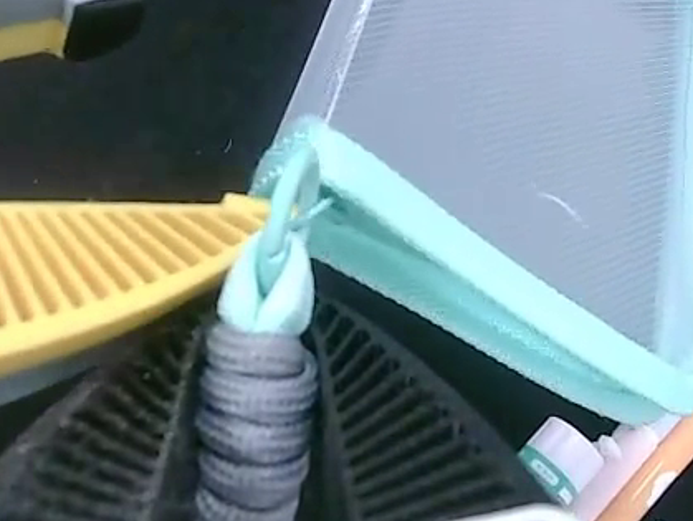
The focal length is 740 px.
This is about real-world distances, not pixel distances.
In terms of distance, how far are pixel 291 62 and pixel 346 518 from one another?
0.175m

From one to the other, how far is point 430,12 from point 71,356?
0.186 m

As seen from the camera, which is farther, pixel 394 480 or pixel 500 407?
pixel 500 407

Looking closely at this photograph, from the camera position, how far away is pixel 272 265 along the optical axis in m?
0.116

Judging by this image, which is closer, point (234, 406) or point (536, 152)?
point (234, 406)

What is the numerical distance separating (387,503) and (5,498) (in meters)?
0.043

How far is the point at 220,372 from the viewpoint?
0.366ft

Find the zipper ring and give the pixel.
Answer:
[296, 192]

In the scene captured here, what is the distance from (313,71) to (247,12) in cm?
2.8

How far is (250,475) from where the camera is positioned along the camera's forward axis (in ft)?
0.361

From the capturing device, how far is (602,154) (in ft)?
0.826

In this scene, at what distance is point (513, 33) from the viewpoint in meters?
0.253

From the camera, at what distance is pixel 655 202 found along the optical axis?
9.89 inches

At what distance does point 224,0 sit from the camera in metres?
0.233

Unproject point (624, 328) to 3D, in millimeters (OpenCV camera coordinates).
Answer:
(89, 21, 241)

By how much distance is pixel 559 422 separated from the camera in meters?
0.231

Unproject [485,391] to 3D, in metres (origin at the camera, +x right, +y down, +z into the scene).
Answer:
(0.043, 0.040, 0.235)

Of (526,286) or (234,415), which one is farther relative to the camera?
(526,286)

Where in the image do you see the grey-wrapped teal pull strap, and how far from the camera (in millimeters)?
(260, 401), 109 millimeters
